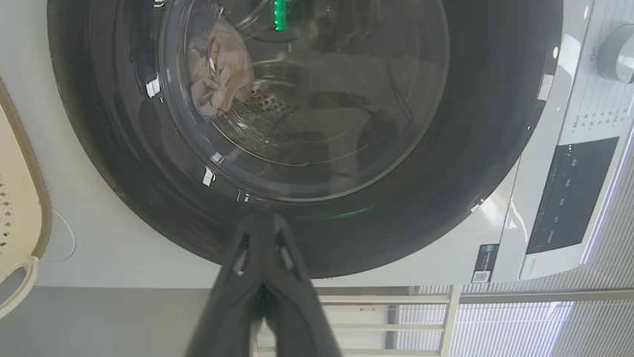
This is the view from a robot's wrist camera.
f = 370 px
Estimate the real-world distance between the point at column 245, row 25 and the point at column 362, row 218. approximately 0.262 m
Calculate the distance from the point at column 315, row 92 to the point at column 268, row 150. approximately 0.093 m
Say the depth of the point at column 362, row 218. approximately 0.447 m
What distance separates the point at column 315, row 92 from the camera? approximately 0.427 m
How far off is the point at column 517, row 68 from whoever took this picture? approximately 0.364 m
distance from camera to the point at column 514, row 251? approximately 0.525 m
